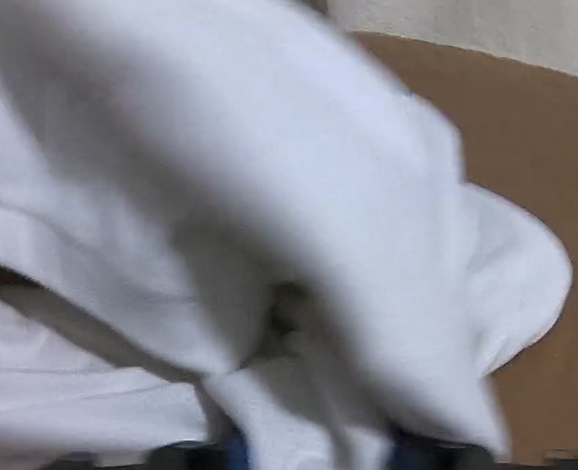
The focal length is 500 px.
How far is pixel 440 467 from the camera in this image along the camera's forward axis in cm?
9.0

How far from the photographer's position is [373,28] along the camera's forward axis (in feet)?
2.350

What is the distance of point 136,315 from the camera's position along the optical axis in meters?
0.117

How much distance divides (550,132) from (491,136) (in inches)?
2.27

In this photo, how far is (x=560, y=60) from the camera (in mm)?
649

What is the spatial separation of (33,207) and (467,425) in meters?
0.113

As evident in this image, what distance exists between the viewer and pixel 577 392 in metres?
0.150

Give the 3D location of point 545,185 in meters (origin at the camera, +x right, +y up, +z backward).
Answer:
(0.144, 0.032, -0.261)

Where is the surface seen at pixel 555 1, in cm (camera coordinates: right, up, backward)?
(38.0, 36.4, -61.7)

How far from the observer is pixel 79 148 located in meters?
0.114

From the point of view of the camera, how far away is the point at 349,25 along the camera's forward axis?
716 millimetres

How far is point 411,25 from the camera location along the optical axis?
0.706 metres

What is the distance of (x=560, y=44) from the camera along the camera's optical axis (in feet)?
2.100

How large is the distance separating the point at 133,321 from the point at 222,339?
22 mm

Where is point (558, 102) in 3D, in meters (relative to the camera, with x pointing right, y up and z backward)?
(0.229, 0.124, -0.386)
